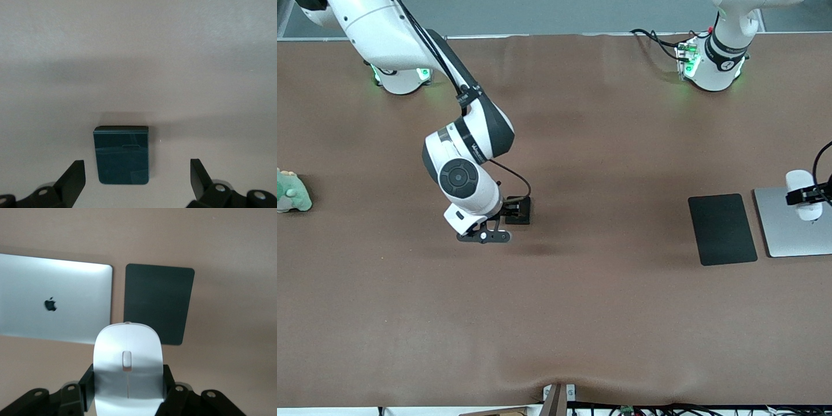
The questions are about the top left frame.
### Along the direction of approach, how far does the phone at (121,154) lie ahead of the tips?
6.7 cm along the approach axis.

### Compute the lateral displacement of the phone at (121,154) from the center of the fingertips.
Around 2.5 cm to the left.

